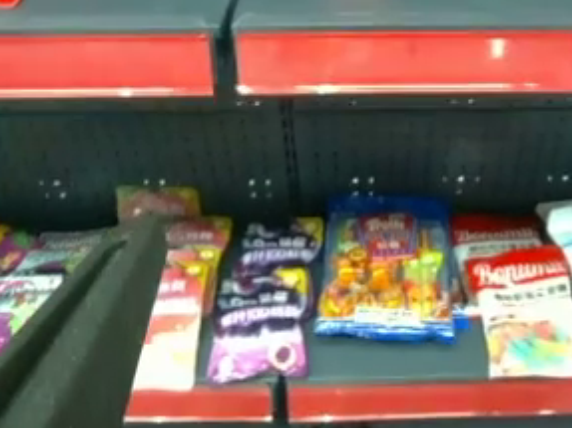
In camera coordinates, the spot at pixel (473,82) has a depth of 17.0 in.
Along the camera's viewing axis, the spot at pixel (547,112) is 31.5 in out.
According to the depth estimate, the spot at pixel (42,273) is 33.3 in from the camera.
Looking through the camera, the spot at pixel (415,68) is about 17.2 in away.
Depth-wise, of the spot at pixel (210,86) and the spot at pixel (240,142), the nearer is the spot at pixel (210,86).
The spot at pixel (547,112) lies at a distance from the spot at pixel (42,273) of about 26.1 in.
